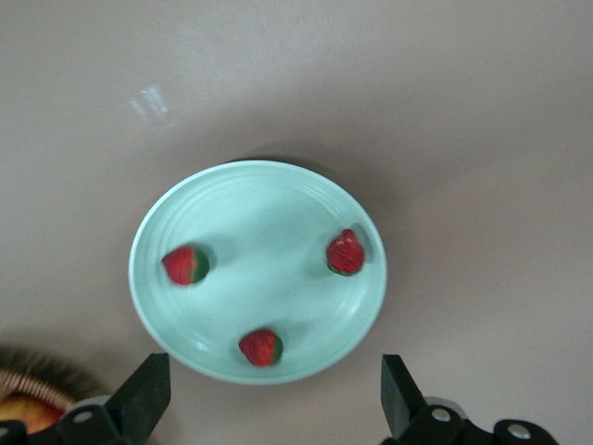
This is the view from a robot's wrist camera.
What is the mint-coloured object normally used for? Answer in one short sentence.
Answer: It is normally used for serving or holding food.
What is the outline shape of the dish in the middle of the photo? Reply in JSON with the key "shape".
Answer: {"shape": "round"}
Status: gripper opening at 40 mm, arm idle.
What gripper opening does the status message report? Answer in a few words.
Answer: 40 mm
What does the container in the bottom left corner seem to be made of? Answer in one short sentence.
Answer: It seems to be made of woven wicker.
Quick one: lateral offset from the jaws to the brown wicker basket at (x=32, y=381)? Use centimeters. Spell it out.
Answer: left twenty-one centimetres
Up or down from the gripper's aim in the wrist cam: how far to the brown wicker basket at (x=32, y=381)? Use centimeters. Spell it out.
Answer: down eight centimetres
